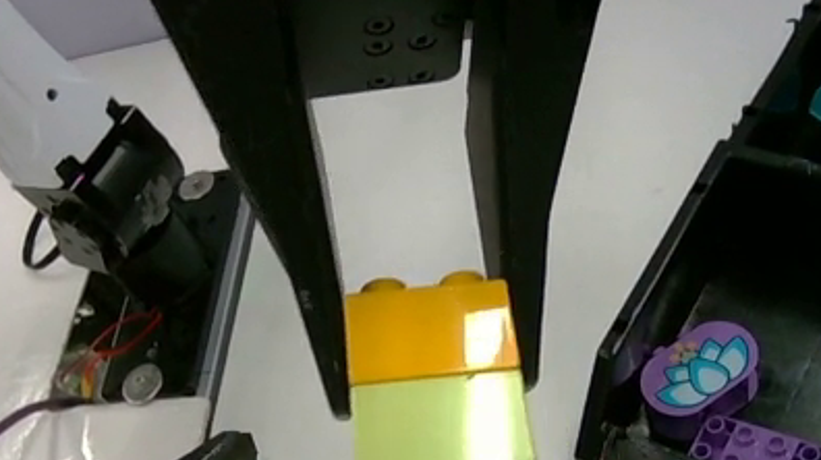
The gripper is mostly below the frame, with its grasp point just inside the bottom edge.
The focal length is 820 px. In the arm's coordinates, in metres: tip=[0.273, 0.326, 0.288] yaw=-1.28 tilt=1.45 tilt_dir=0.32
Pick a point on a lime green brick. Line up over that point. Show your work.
Lime green brick: at (444, 450)
Spot straight below the gripper: (426, 448)
Offset right in the picture ≈ 0.004 m
Offset up in the picture ≈ -0.003 m
Picture right, in the arm's axes = (cos(yaw), sin(yaw)) = (cos(-1.28), sin(-1.28)) = (0.287, -0.958)
Picture up, in the arm's axes = (-sin(yaw), cos(yaw)) = (0.958, 0.287)
Move = offset right × picture right + offset up × picture up = 0.004 × (0.287, -0.958) + (-0.003) × (0.958, 0.287) = (-0.002, -0.005) m
Target = tip + move = (0.273, 0.326) + (-0.002, -0.005) = (0.271, 0.321) m
Distance to move = √((-0.002)² + (-0.005)²) = 0.005 m
Already lined up (within 0.02 m)? 0.005 < 0.02, so yes
